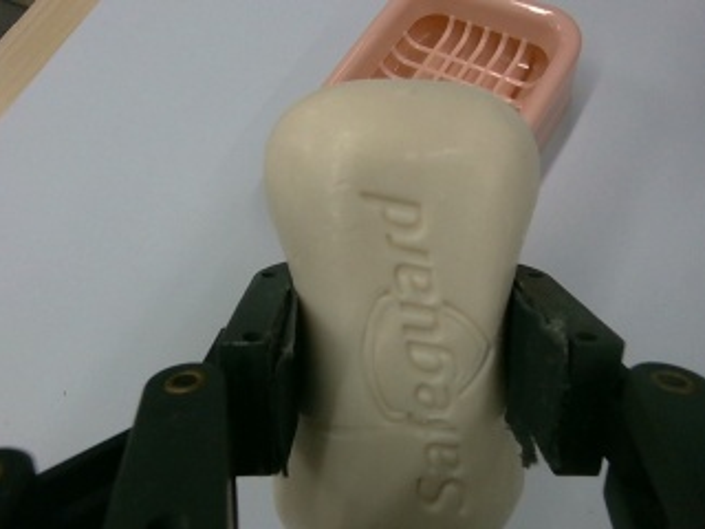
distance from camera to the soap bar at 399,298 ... 8.2 centimeters.
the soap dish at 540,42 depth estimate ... 20.1 centimeters.
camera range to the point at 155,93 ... 27.9 centimeters.
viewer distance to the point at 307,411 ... 9.0 centimeters.
